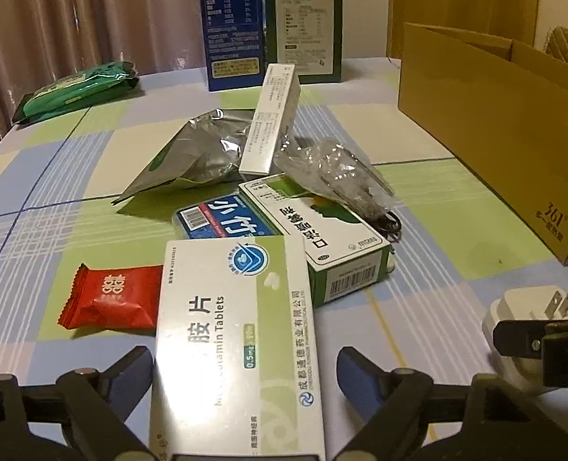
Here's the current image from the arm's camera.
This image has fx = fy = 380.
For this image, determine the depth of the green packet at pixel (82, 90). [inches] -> 20.6 inches or so.
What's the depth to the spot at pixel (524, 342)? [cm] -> Approximately 14.9 centimetres.
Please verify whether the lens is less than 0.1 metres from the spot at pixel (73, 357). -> No.
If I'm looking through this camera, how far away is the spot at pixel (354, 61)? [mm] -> It's about 737 millimetres away.
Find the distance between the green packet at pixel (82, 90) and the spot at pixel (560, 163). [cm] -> Estimated: 63.6 centimetres.
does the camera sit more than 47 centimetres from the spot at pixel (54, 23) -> Yes.
